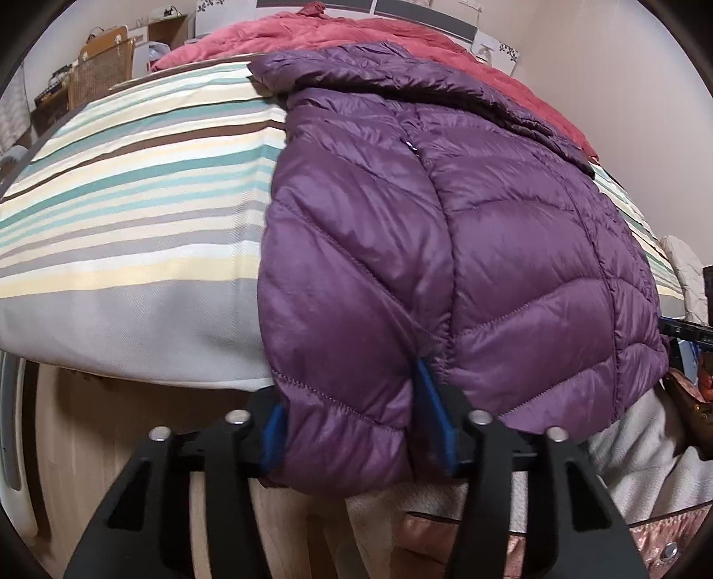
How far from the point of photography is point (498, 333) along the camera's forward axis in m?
0.11

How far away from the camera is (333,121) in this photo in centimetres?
15.5

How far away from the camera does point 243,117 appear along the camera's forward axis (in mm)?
186

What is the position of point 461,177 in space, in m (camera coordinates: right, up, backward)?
(0.064, 0.073, -0.145)

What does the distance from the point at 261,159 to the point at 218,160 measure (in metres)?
0.03

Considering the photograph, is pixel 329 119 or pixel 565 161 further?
pixel 565 161

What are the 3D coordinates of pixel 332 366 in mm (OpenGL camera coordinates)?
(-8, -24, -94)

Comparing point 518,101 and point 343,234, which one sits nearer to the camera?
point 343,234

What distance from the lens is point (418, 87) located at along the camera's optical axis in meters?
0.20

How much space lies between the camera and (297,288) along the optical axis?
9.3cm

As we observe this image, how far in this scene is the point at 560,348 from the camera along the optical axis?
11.8 centimetres

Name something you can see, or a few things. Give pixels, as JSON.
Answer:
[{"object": "striped bedsheet", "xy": [133, 200]}]

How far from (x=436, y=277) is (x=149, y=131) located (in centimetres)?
27.9

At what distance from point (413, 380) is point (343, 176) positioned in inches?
3.79

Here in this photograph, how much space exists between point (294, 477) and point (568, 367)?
0.15 m

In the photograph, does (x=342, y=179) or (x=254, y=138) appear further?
(x=254, y=138)

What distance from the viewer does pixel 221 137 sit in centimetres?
16.5

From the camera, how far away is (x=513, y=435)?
0.07 metres
